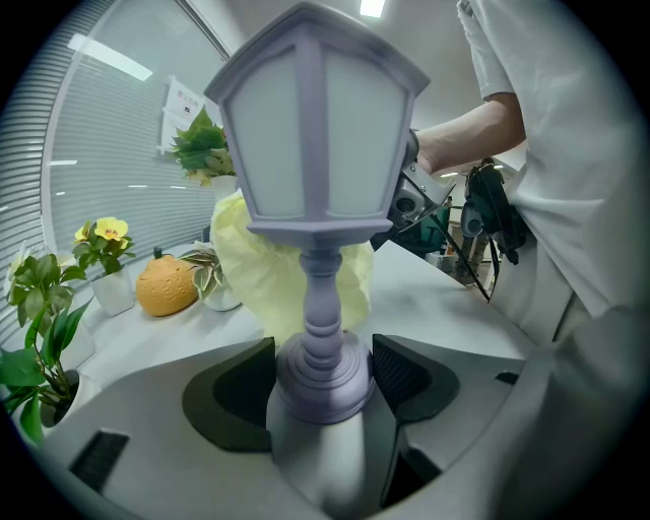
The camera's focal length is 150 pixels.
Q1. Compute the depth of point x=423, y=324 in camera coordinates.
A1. 14.9 cm.

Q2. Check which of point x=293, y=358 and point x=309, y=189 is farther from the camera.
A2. Point x=293, y=358.

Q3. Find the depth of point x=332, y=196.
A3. 4.1 cm.

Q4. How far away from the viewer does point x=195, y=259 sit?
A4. 14.0 cm.

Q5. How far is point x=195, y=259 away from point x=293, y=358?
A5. 15.0 cm.

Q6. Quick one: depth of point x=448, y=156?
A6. 12.8 cm.

